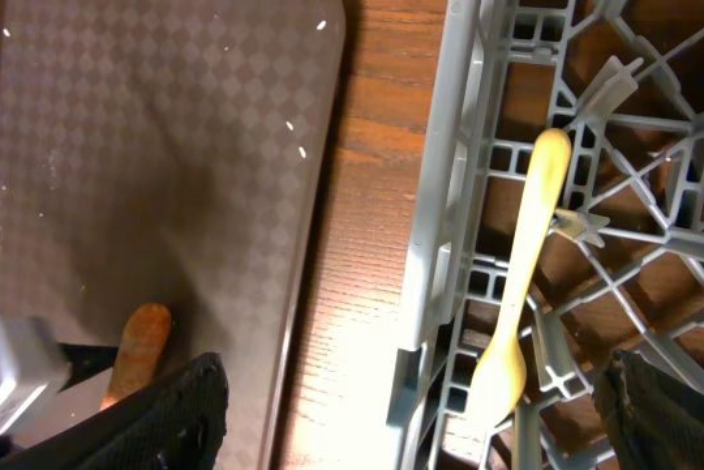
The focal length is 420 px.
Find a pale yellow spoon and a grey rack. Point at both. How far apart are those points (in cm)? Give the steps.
Pale yellow spoon: pixel (498, 379), depth ≈ 21.0 cm
Grey rack: pixel (481, 45), depth ≈ 15.2 cm
Offset in the image plane ≈ 14.2 cm
Depth offset = 21.0 − 15.2 = 5.8 cm
Total distance = √(offset in the image plane² + depth offset²) = √(14.2² + 5.8²) = 15.3 cm
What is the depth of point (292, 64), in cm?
25.9
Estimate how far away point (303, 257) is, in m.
0.266
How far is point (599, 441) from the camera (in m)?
0.229
